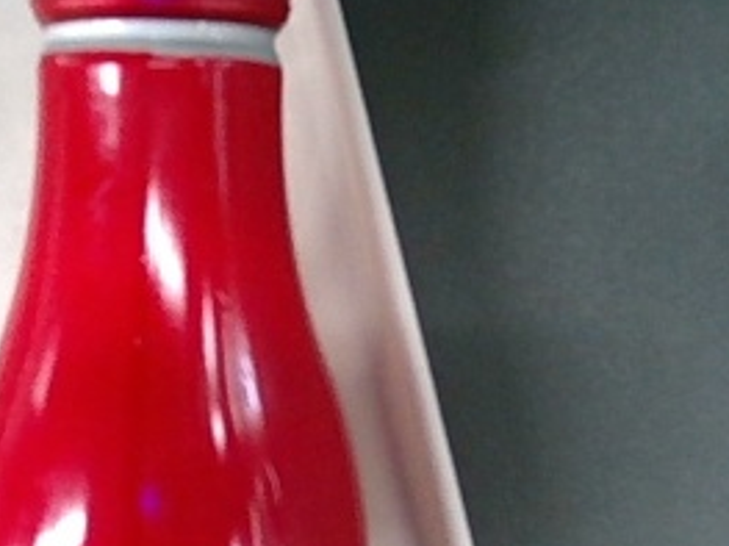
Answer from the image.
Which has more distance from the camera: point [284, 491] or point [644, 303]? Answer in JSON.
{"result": "point [644, 303]"}

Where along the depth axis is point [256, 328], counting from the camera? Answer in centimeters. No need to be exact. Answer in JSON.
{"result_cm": 11}

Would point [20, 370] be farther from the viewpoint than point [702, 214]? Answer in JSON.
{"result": false}

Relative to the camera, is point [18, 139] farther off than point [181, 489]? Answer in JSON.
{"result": true}

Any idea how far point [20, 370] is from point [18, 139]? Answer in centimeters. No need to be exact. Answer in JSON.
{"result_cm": 8}

